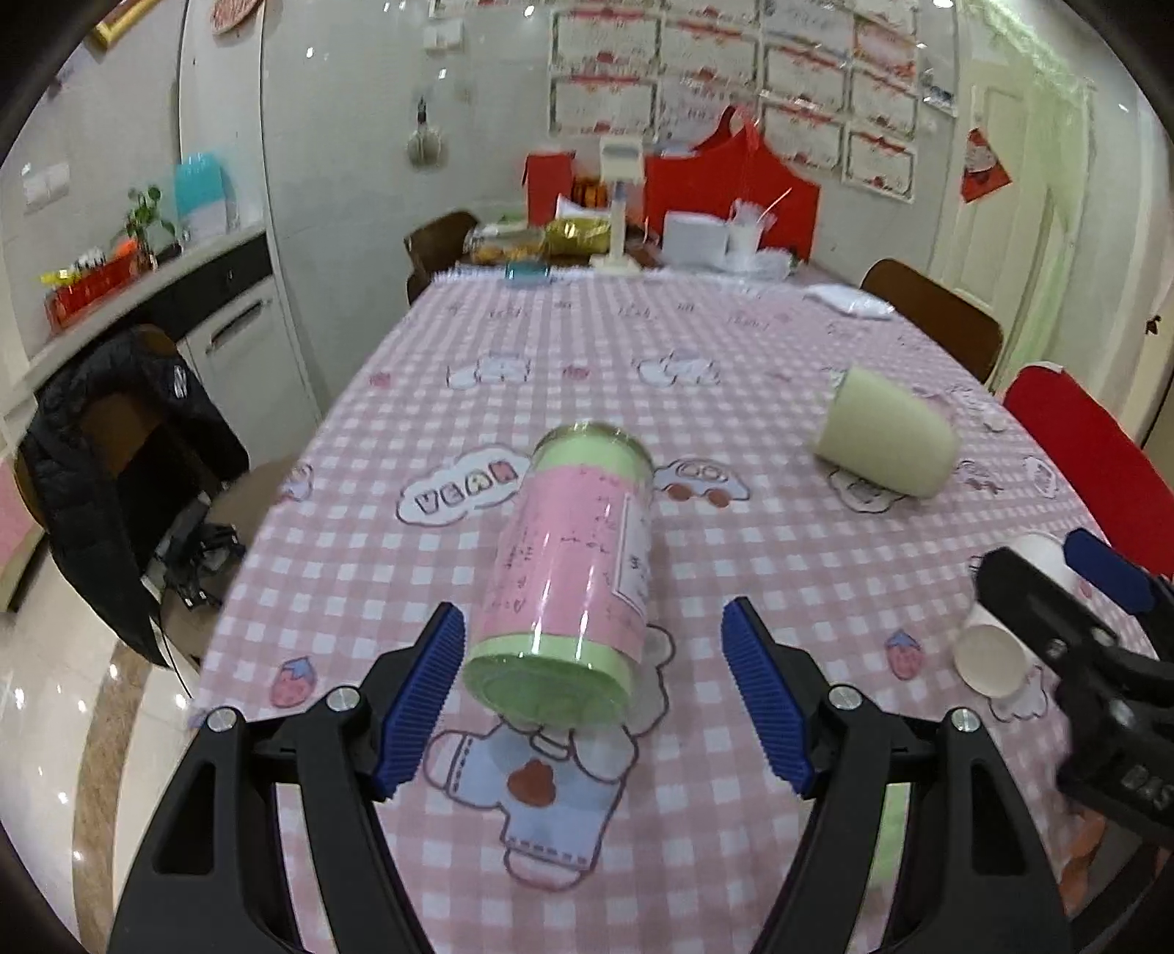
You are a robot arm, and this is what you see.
Prompt: Ranked by vertical place in the image, with rank 1 nearest the top edge, which of the white paper cup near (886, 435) or the tall jar has the higher-numbered rank? Answer in JSON.
Response: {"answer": "the tall jar"}

Prompt: If this image had been mistakenly mirrored left-to-right, on which side of the tall jar would the white paper cup appear, right or left? Answer in JSON.
Response: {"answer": "left"}

Prompt: Which half of the photo should I crop off to remove the white paper cup, right or left? Answer in JSON.
Response: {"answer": "right"}

Prompt: Is it true that the tall jar is closer to the camera than the white paper cup? Answer in JSON.
Response: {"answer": "yes"}

